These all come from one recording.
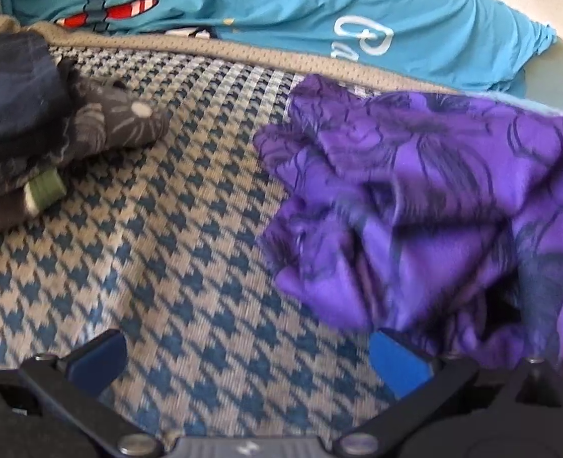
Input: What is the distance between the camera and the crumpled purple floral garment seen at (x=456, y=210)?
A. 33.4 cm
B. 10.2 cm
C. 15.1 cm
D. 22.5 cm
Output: C.
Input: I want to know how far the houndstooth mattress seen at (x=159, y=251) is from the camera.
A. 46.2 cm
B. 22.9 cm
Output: B.
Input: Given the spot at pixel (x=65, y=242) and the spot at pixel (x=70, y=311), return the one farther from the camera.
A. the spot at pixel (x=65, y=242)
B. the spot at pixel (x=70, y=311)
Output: A.
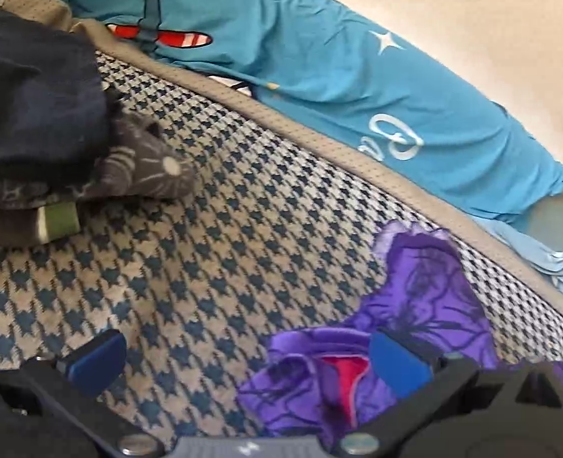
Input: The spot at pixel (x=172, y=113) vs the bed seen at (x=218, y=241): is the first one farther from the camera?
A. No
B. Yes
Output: B.
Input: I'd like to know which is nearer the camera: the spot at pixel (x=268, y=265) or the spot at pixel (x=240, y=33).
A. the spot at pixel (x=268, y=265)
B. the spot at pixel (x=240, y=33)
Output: A.
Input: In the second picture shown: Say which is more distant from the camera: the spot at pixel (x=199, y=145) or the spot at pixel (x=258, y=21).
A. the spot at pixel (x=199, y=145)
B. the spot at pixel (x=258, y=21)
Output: B.
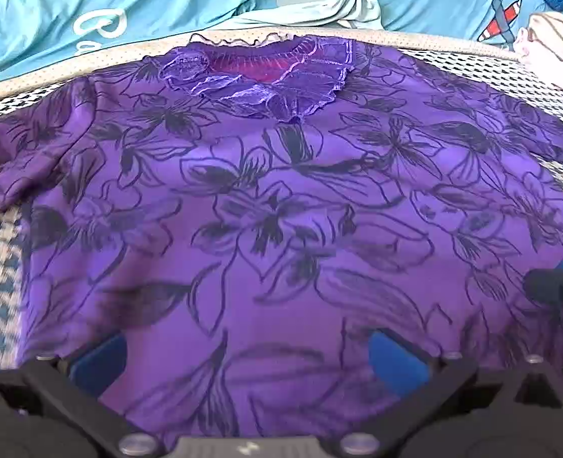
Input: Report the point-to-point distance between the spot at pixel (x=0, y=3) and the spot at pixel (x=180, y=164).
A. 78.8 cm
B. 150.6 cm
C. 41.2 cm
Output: C.
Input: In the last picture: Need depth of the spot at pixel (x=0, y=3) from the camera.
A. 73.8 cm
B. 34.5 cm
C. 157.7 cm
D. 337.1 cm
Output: B.
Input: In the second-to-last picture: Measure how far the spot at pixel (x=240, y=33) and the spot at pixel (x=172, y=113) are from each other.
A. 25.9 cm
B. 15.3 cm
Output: B.
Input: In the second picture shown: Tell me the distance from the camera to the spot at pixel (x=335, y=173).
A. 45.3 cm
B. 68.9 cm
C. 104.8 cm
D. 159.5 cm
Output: A.
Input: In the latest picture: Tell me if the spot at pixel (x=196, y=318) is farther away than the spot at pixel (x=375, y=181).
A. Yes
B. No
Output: B.
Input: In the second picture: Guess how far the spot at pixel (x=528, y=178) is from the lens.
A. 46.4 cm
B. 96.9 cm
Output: A.
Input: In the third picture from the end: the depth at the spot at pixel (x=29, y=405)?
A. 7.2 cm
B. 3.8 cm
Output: A.
